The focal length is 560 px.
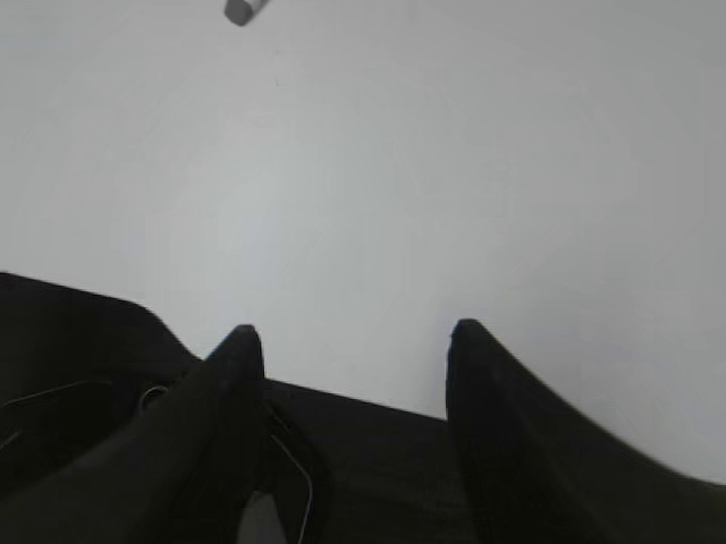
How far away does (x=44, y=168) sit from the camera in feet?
1.06

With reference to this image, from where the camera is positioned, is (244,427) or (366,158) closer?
(244,427)

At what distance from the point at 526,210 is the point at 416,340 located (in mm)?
97

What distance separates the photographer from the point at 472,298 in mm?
310

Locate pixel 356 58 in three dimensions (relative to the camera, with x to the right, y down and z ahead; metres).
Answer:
(-0.005, -0.116, 0.335)

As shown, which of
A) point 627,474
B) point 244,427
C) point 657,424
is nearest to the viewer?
point 627,474

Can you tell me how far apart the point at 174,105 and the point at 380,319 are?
0.17 m

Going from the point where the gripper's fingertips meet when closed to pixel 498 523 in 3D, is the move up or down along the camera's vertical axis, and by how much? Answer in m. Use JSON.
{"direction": "down", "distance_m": 0.018}

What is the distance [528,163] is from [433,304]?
3.89 inches

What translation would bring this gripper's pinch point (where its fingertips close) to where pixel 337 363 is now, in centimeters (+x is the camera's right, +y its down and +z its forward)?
(-1.4, 3.6, 18.3)

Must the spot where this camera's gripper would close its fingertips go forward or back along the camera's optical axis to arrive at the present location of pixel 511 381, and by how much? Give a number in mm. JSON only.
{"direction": "back", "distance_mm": 29}

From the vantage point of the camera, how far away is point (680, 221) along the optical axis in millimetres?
317

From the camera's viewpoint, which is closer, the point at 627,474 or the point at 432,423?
the point at 627,474

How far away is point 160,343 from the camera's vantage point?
0.31 meters

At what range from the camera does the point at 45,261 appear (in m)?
0.31

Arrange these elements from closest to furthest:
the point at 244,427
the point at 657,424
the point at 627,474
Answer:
the point at 627,474 → the point at 244,427 → the point at 657,424

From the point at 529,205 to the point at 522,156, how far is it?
29mm

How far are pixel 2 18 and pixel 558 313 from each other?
0.37m

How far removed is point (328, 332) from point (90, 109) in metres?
0.19

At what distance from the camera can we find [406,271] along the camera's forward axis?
31.2 centimetres

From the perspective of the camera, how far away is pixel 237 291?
311 millimetres

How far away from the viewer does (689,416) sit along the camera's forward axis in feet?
0.98

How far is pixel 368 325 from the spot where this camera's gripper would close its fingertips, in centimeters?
18.7

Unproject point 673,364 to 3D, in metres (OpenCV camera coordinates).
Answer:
(0.167, 0.061, 0.303)

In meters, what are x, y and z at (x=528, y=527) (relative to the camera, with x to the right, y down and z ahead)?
(0.022, 0.037, 0.075)

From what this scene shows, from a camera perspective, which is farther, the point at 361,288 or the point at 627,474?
the point at 361,288

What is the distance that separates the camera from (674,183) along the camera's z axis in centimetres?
32.1
